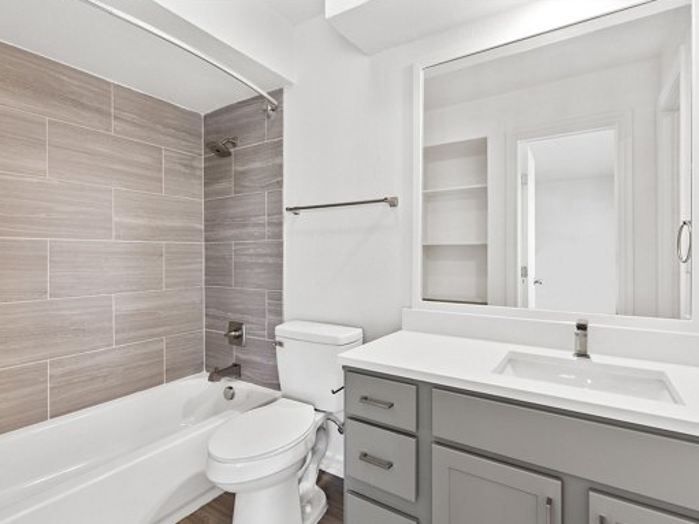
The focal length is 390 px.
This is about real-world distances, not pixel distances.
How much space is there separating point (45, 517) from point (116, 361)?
38.4 inches

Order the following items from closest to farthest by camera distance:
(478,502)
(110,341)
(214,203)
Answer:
1. (478,502)
2. (110,341)
3. (214,203)

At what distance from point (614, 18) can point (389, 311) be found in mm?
1413

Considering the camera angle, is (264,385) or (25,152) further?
(264,385)

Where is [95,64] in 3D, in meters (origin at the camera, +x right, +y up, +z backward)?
(-1.31, 1.01, -1.99)

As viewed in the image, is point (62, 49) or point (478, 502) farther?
point (62, 49)

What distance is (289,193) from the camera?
7.36 feet

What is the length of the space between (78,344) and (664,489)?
2.40 m

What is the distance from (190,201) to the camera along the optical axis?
2.58 metres

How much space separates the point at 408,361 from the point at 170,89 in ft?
6.80

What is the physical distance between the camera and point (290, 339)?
194cm

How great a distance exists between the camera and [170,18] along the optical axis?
5.30 feet

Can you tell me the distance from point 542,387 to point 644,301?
64 centimetres

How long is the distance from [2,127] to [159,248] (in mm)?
924

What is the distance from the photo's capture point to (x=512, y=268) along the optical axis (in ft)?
5.29

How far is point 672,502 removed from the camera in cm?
90

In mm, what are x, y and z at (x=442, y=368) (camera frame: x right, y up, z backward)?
(286, -330, -1222)

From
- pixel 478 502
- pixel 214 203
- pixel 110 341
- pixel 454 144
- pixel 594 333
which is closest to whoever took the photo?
pixel 478 502

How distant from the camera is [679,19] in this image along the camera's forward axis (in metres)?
1.36

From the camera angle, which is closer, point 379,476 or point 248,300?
point 379,476

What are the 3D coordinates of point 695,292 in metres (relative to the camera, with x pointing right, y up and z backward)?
(1.12, -0.10, -1.31)

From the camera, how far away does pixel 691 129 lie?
52.0 inches

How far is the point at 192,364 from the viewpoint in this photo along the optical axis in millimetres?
2577
